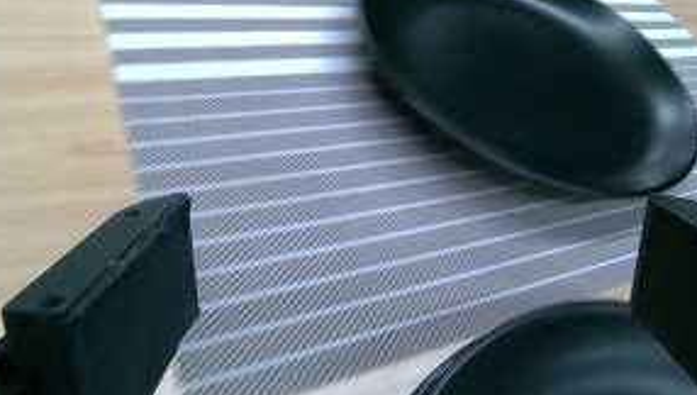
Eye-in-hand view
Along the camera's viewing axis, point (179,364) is 174 millimetres out.
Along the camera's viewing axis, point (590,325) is 176 millimetres out.
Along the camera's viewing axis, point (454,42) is 316 millimetres out.
